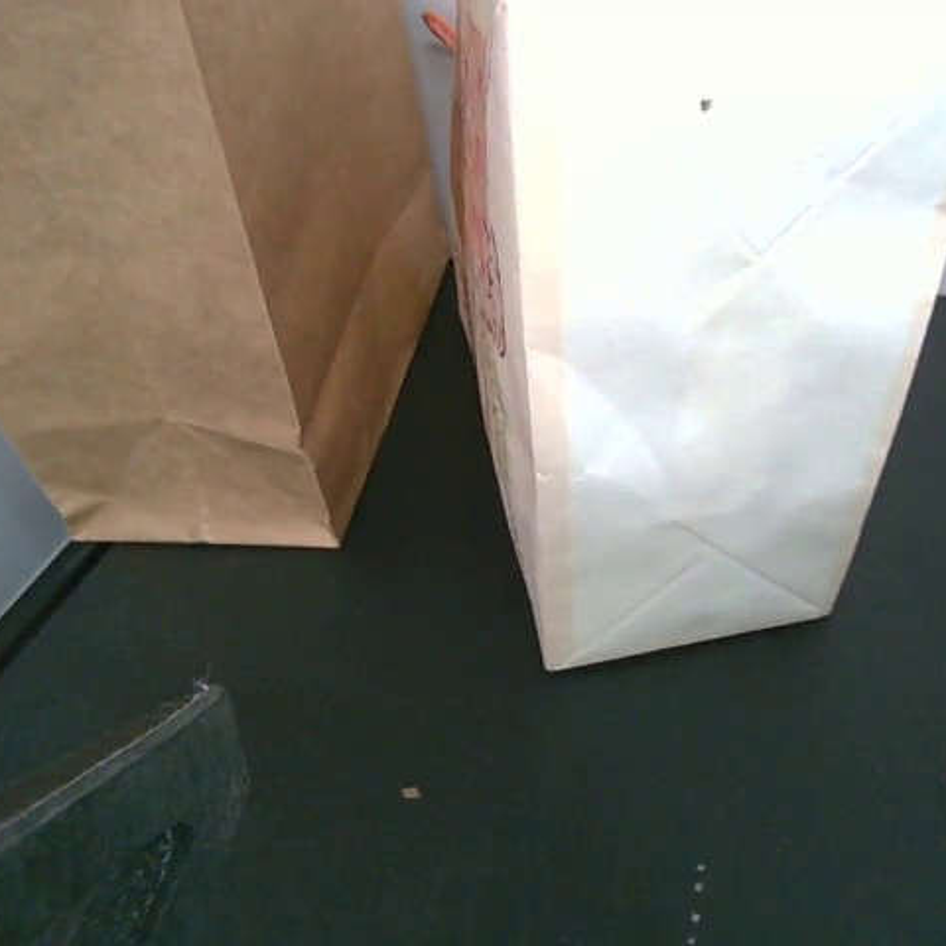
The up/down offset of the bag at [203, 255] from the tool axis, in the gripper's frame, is 31 millimeters up.
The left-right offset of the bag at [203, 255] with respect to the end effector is 122 millimeters left.
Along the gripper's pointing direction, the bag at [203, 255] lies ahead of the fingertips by 170 millimeters.
